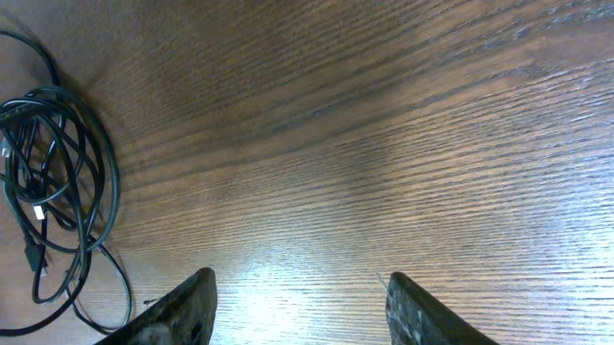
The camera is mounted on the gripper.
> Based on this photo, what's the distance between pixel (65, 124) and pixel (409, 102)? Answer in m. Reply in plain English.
Measured point to point, pixel (65, 124) and pixel (409, 102) are 0.221 m apart.
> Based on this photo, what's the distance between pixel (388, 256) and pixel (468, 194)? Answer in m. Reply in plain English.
Measured point to point, pixel (388, 256) and pixel (468, 194) are 0.042 m apart.
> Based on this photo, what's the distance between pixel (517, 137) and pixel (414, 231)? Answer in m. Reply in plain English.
Measured point to point, pixel (517, 137) and pixel (414, 231) are 0.049 m apart.
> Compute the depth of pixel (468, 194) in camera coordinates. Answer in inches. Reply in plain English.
From the lens, pixel (468, 194) is about 4.4 in away.
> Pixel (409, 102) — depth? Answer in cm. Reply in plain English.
The depth of pixel (409, 102) is 11.1 cm.
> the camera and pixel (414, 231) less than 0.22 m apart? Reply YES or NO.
YES
